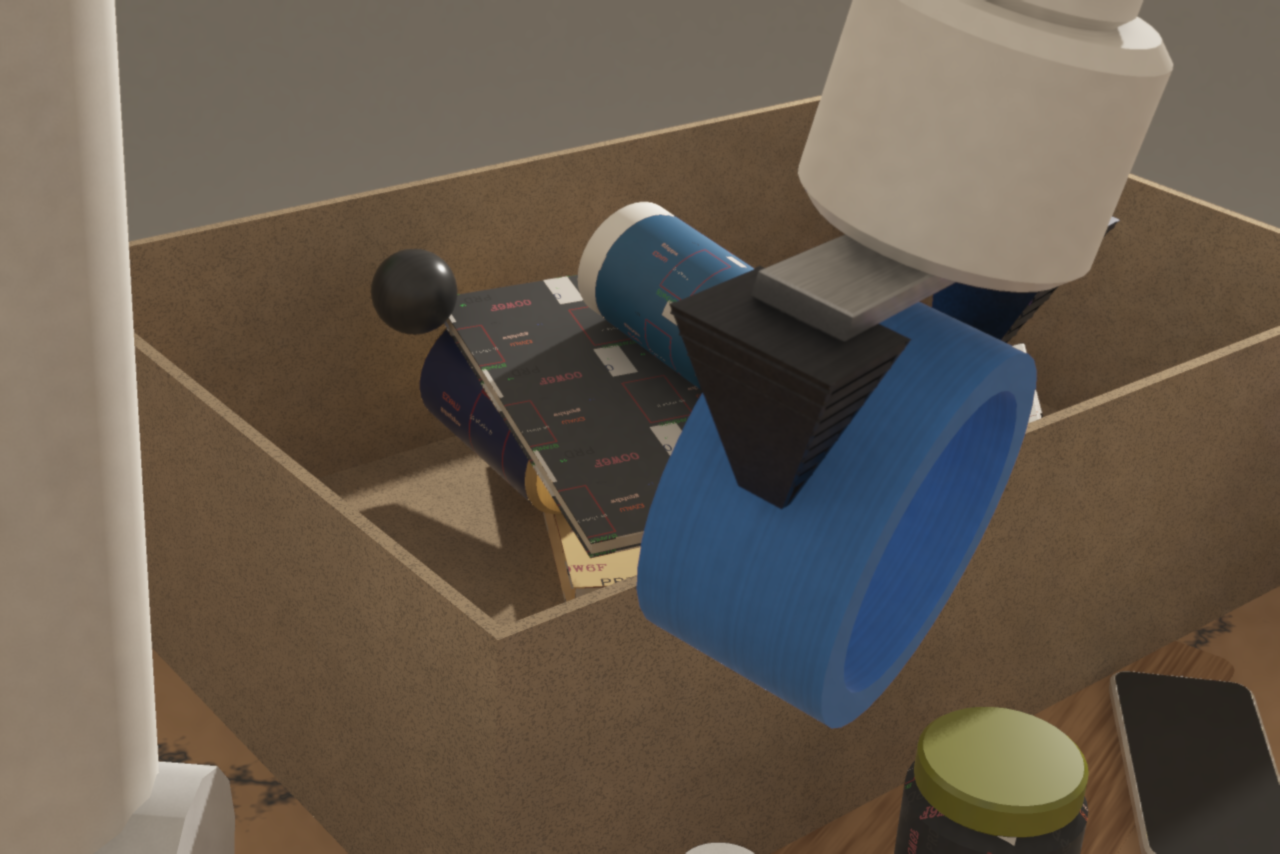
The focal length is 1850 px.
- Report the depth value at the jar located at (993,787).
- The camera sees the jar located at (993,787) at a depth of 692mm.
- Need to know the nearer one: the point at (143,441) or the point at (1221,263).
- In the depth comparison of the point at (143,441) and the point at (1221,263), the closer one is the point at (143,441).
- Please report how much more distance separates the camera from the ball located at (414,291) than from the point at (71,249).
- The range offset of the ball located at (414,291) beyond the point at (71,249) is 468mm.
